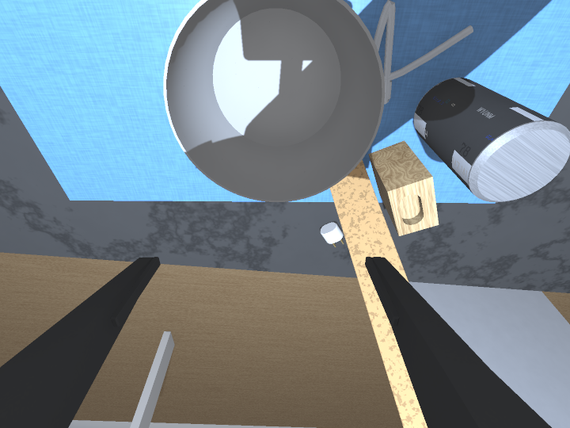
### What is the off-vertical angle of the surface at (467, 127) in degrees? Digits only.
0

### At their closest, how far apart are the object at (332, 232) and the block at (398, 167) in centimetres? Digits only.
7

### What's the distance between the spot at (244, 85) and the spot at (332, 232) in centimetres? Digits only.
21

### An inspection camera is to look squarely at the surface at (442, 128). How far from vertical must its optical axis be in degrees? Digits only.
90

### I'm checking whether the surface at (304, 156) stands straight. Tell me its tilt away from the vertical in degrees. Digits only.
19

